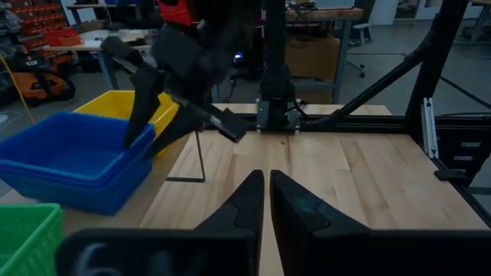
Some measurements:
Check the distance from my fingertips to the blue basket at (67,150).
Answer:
Approx. 0.374 m
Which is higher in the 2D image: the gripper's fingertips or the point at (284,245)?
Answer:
The gripper's fingertips
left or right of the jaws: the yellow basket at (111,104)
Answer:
Left
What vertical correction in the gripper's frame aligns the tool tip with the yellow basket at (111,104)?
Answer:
Down by 0.038 m
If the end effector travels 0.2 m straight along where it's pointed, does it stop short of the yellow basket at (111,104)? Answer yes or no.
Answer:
Yes
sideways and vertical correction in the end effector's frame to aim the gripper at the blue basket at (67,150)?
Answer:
Left by 0.276 m; down by 0.082 m
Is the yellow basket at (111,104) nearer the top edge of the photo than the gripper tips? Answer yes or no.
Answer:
Yes
